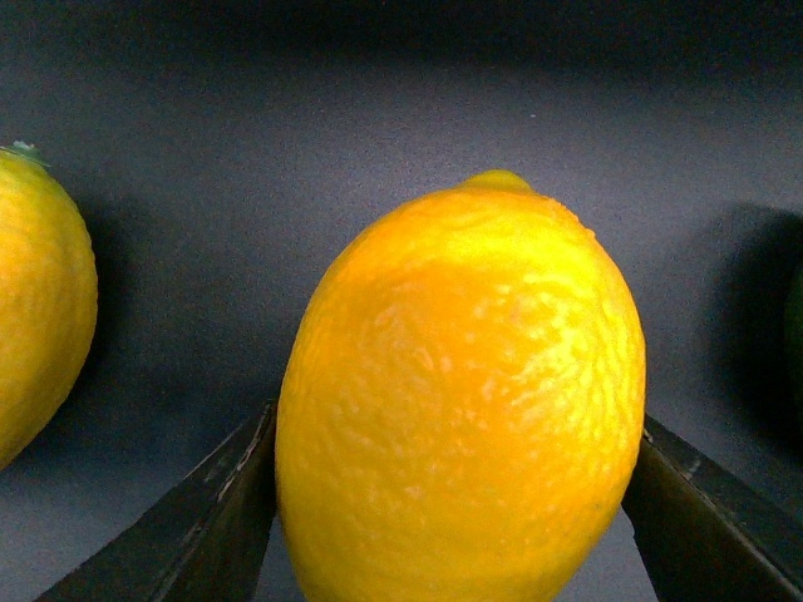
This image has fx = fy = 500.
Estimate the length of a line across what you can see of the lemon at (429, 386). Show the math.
Real size ~ 5.6 cm
Edge pixels: (281, 386), (645, 386)
Size in the image = 645 - 281 = 364 px
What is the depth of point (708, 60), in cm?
13.7
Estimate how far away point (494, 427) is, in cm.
6.4
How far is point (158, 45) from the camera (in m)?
0.133
